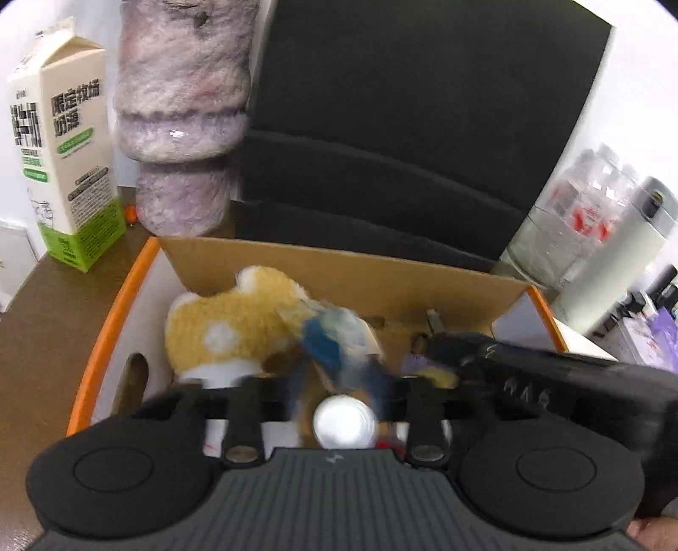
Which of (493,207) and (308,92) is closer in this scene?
(308,92)

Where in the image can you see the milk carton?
(63,144)

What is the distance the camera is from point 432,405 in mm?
81

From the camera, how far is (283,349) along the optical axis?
19.5 centimetres

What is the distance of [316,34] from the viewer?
0.555ft

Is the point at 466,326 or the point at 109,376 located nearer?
the point at 109,376

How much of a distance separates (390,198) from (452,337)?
0.137 metres

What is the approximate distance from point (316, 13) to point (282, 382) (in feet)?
0.738

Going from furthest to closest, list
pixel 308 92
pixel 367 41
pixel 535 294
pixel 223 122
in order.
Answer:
pixel 535 294, pixel 223 122, pixel 308 92, pixel 367 41

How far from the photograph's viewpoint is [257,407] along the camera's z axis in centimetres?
7.9

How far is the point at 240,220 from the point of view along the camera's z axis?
10.84 inches

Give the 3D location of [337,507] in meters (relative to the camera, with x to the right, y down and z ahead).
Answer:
(0.000, 0.038, 0.044)

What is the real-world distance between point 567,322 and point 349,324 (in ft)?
1.056

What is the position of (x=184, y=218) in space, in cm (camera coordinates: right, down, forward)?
(-14.9, -6.4, 28.3)

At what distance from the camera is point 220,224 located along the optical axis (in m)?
0.319

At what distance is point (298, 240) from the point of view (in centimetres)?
28.8

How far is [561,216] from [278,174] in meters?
0.347

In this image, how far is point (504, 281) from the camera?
0.256 meters
